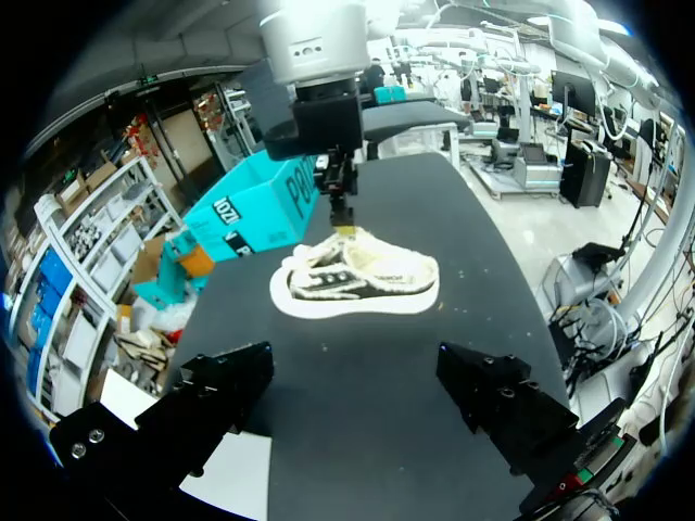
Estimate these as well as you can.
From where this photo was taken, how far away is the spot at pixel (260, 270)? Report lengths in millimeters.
about 472 mm
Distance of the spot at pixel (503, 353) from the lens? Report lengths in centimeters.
about 23.1 cm
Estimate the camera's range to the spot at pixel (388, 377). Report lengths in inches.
about 10.2 in
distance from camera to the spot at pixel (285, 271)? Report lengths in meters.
about 0.348 m
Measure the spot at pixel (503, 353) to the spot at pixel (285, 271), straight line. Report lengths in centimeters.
about 33.4 cm
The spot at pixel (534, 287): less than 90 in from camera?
yes
